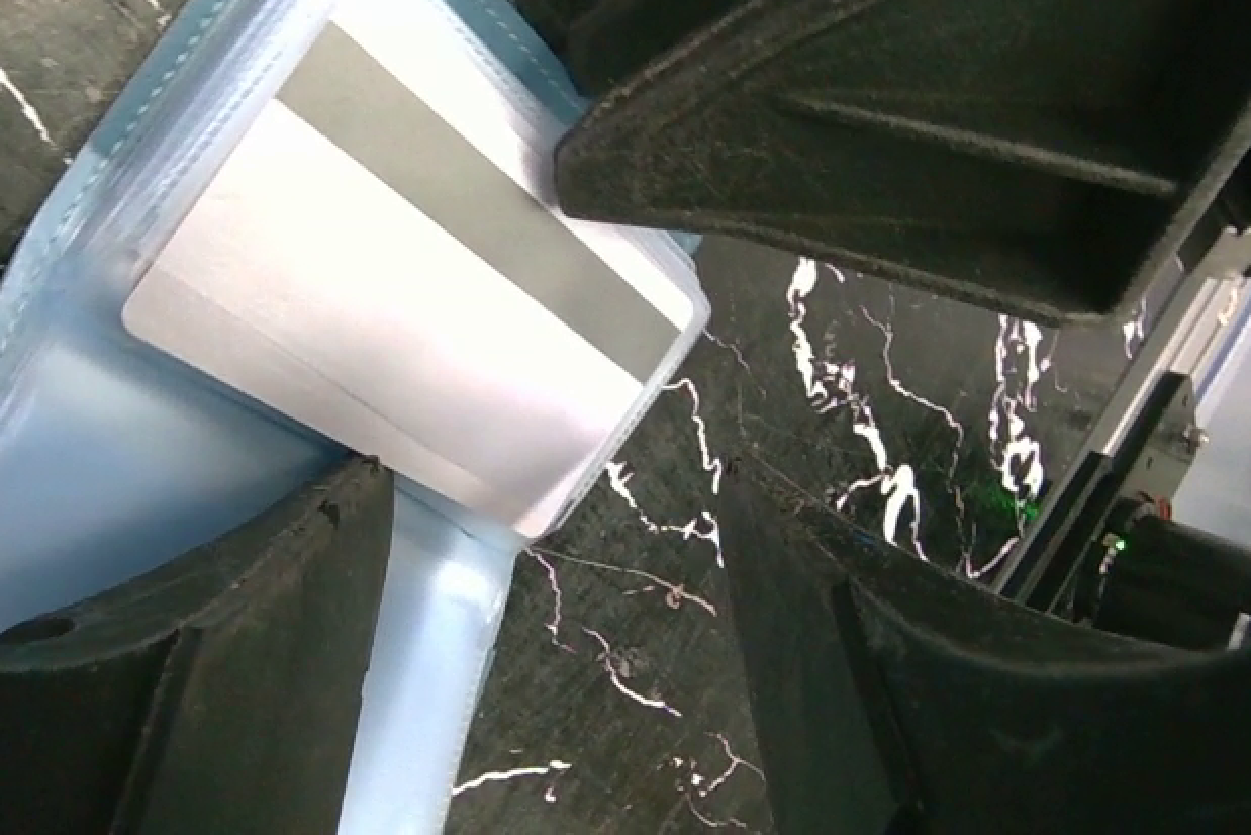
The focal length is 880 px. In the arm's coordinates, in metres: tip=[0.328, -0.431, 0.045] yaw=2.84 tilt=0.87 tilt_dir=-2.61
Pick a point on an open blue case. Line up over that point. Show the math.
Open blue case: at (31, 474)
Where the gripper would land: (532, 452)
Gap right in the image ≈ -0.074 m
Gap up in the image ≈ 0.009 m (as if seen from straight overhead; perspective puts the point's pixel below the landing spot)
Image right, in the arm's axes = (cos(yaw), sin(yaw)) = (cos(2.84), sin(2.84)) = (-0.955, 0.297)
Image up, in the arm's axes = (-sin(yaw), cos(yaw)) = (-0.297, -0.955)
Move = gap right * image right + gap up * image up = -0.074 * (-0.955, 0.297) + 0.009 * (-0.297, -0.955) = (0.068, -0.031) m
New position = tip + move = (0.328, -0.431) + (0.068, -0.031) = (0.396, -0.462) m
Distance to move = sqrt(0.068^2 + (-0.031)^2) = 0.075 m
Lined up to begin with (within 0.02 m)? 0.075 >= 0.02, so no
